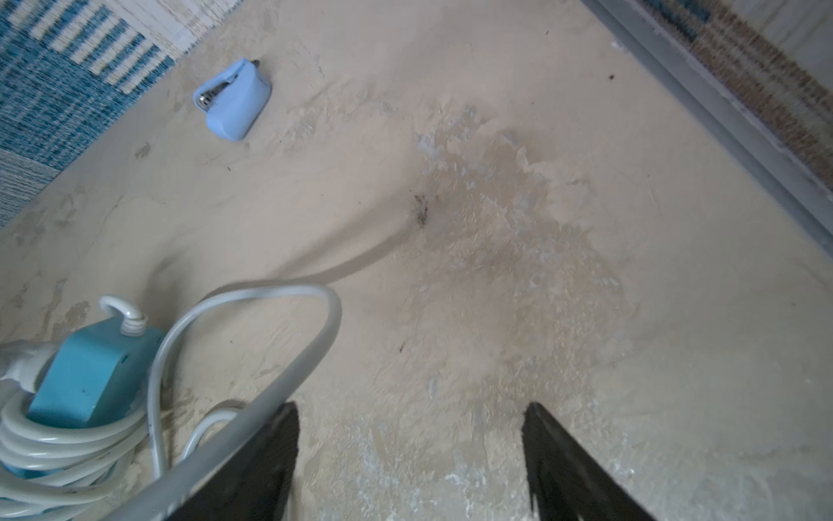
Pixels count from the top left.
Input: Along the line the hand is pointing, how far ahead of the fingertips does the light blue stapler lie?
Output: 20cm.
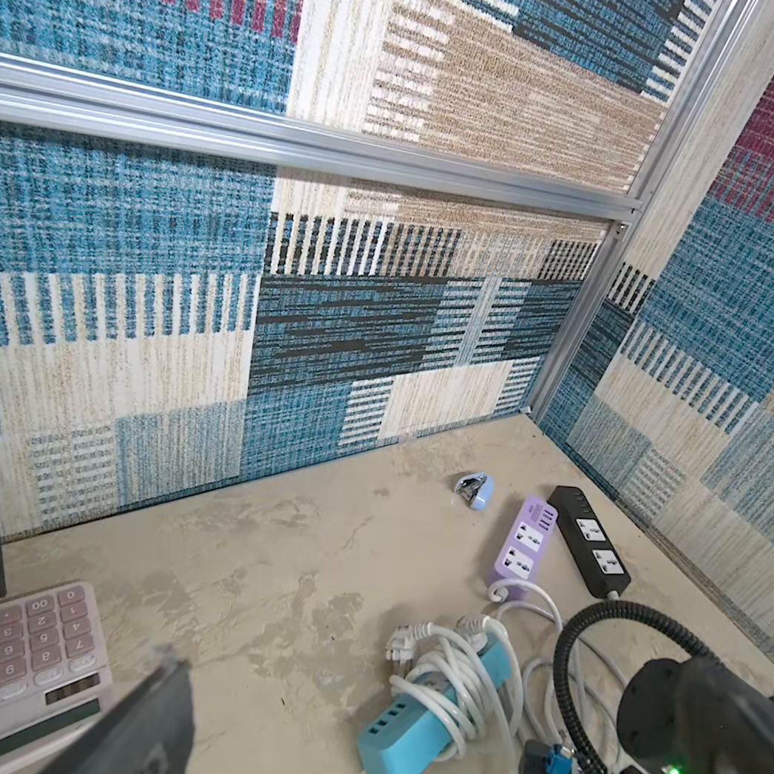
Input: Along the line the hand is pointing, how far ahead of the fingertips does the calculator lie?
Output: 18cm.
